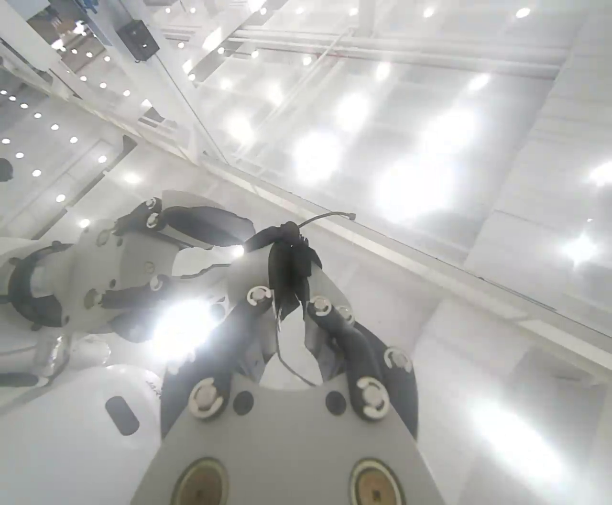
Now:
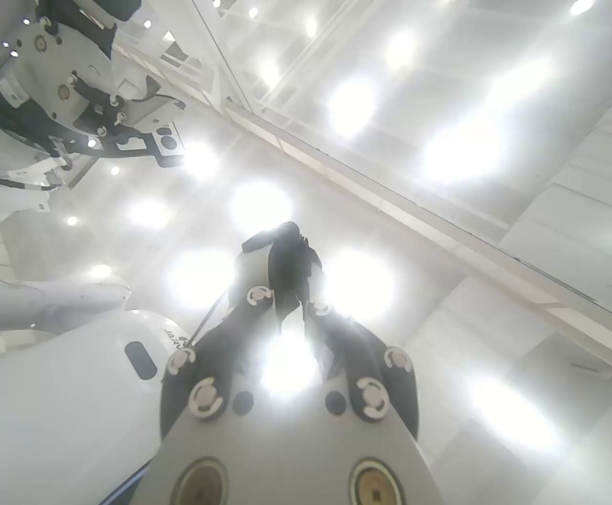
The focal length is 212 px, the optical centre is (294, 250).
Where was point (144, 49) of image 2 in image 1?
[122, 113]
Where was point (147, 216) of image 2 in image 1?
hidden
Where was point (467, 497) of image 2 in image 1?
out of view
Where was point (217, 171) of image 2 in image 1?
hidden
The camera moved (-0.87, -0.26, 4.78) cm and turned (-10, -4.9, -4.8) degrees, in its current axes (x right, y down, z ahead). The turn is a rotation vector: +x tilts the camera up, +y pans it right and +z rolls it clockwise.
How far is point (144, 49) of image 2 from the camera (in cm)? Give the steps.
In image 1: (122, 113)
Lens distortion: small
Without the rotation = (122, 113) rotated by (10, 4.9, 4.8) degrees = (143, 50)
Parallax in x = 143 − 144 = -1 px, too small to triangulate
Depth by eye ≈ 414.3 cm
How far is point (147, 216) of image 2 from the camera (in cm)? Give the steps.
In image 1: hidden, so can't triangulate
Depth by eye ≈ 401.1 cm
